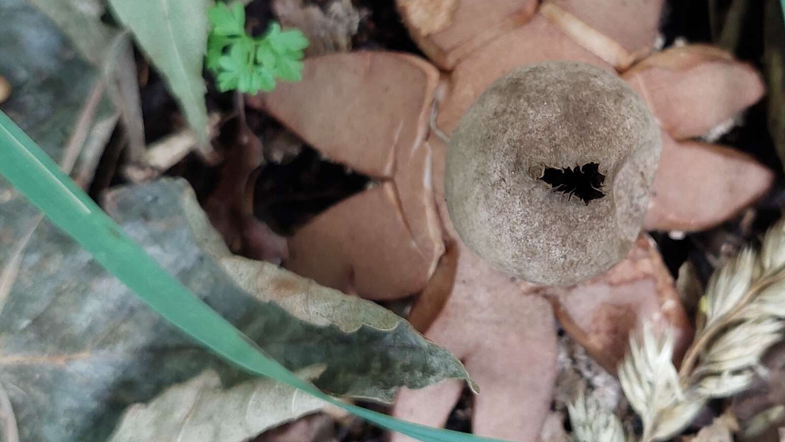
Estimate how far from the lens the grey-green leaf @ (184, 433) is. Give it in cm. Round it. approx. 13 centimeters
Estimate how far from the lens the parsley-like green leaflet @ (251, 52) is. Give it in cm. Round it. approx. 14 centimeters
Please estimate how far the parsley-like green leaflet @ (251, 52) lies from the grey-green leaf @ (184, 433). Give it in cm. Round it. approx. 5 centimeters
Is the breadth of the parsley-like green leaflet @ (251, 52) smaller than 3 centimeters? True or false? true
